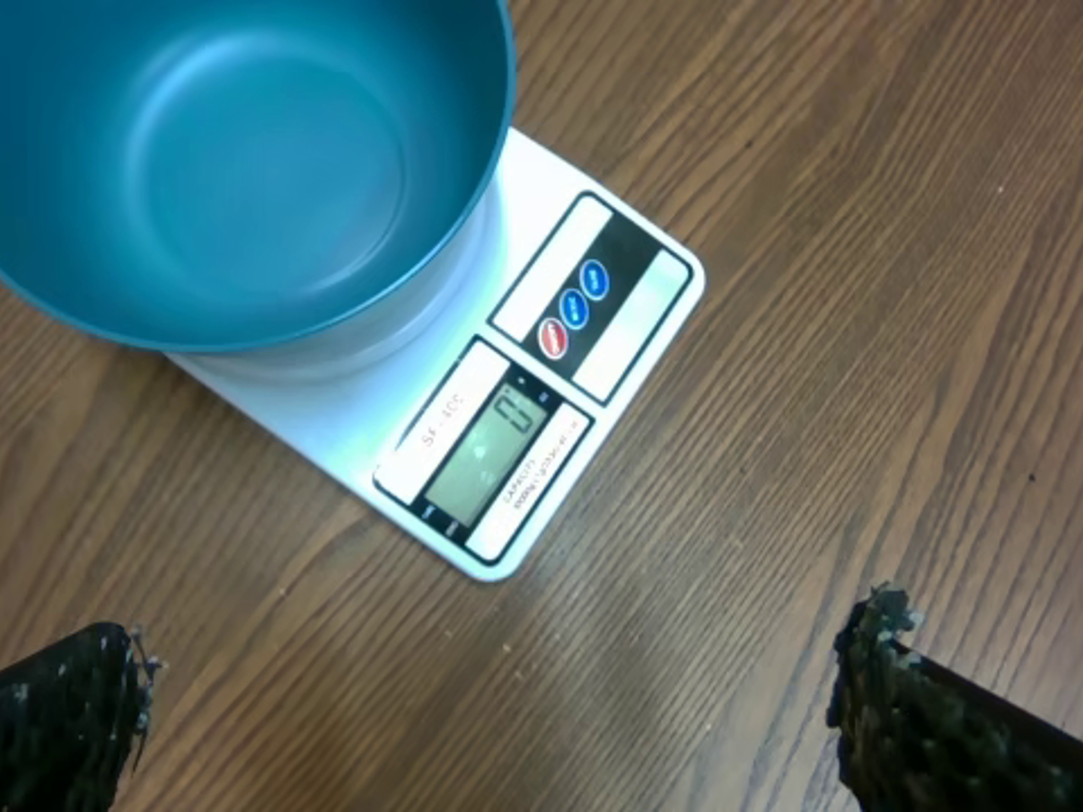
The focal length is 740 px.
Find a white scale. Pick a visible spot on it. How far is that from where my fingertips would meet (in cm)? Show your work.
Where the fingertips would meet: pixel (489, 667), depth ≈ 9.5 cm
White scale: pixel (452, 398), depth ≈ 27.1 cm
Forward = object depth − fingertip depth = 27.1 − 9.5 = 17.6 cm
Right of the fingertips ≈ -1.5 cm
Down from the fingertips ≈ -3.7 cm
Total distance = √(forward² + right² + down²) = √(17.6² + (-1.5)² + (-3.7)²) = 18.0 cm
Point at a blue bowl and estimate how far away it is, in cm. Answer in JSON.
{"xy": [210, 159], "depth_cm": 26.7}
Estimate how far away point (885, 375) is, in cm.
29.8
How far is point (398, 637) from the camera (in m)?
0.275
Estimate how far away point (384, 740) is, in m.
0.268
